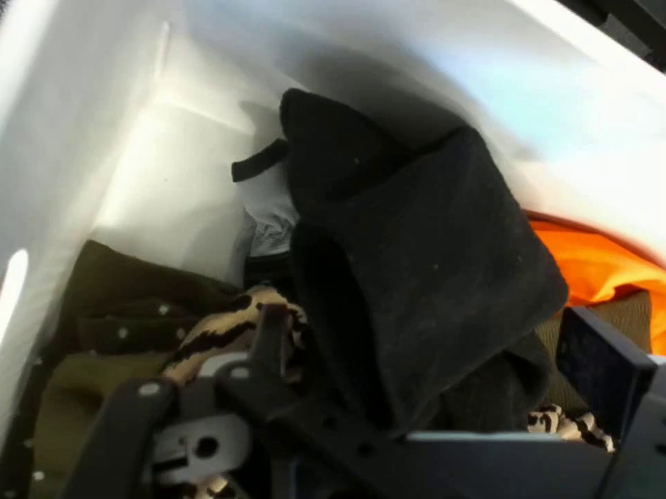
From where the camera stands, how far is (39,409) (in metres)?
0.16

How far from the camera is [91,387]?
166mm

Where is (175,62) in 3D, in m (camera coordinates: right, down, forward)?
(-0.056, -0.066, 0.180)

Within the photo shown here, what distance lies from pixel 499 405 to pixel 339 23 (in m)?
0.14

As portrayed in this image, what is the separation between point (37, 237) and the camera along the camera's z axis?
4.79 inches

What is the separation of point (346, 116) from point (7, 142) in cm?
10.1

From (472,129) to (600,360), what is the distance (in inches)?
3.08

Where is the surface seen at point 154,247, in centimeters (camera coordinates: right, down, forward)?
(-7.3, -0.1, 20.8)

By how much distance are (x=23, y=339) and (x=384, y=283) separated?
0.11 meters

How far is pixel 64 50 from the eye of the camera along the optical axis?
3.55 inches

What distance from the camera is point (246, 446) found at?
11.3 cm

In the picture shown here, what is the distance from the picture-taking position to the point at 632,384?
12.5cm

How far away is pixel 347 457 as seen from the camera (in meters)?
0.08

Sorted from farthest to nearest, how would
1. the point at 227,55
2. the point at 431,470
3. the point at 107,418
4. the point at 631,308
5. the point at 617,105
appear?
the point at 631,308 → the point at 227,55 → the point at 617,105 → the point at 107,418 → the point at 431,470

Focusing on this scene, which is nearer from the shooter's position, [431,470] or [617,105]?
[431,470]

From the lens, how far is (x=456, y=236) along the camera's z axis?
0.15 meters

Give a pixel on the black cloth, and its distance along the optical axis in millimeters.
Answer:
[431, 266], 147 millimeters

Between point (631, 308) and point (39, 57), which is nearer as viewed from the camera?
point (39, 57)
